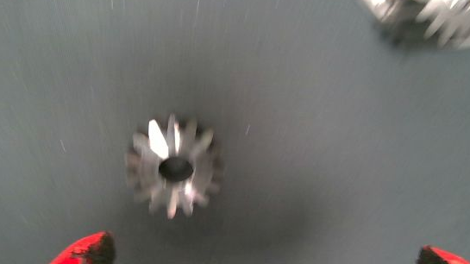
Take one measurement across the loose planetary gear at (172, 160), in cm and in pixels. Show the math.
Real span ≈ 3.8 cm
Opposite edges: (167, 124), (179, 207)
Span in the image = √((179 - 167)² + (207 - 124)²) = 84 px
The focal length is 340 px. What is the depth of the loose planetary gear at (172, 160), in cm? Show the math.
Depth = focal length × real span / span in the image = 340 × 3.8 / 84 = 15.4 cm
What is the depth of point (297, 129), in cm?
17.7
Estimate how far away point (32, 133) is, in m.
0.15
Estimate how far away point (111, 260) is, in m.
0.09
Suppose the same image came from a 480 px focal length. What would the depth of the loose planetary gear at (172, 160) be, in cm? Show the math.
Depth = focal length × real span / span in the image = 480 × 3.8 / 84 = 21.7 cm
